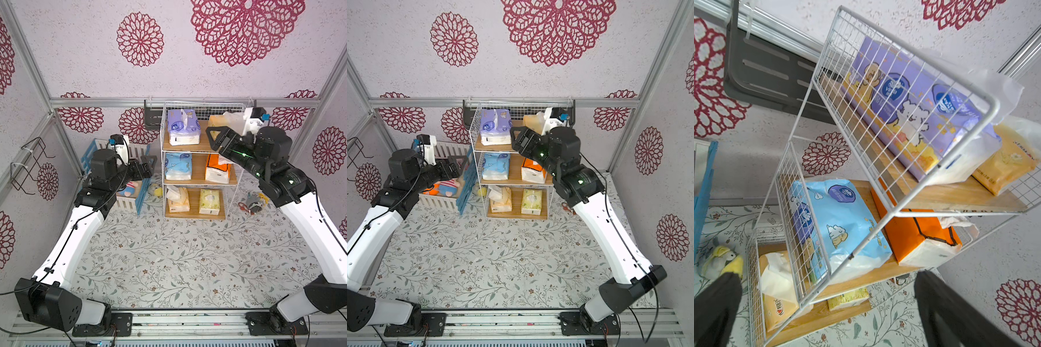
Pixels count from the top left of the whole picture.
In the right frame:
Which is closer to the camera if you compare pixel 909,329 and pixel 1003,278? Tell me briefly.
Closer: pixel 909,329
Can you tell how far pixel 826,162 is from the camera? Round it. Tell me briefly.
Depth: 0.62 metres.
How far back from the lens is pixel 876,290? Round it. Answer in a sentence.
Pixel 876,290 sits about 0.58 metres away.
depth from camera for pixel 765,329
Round it. Tell me briefly.
Maybe 0.32 metres.
Identify whichever of pixel 957,170 and pixel 706,61 lies farther from the camera. Tell me briefly.
Pixel 706,61, I'd say.
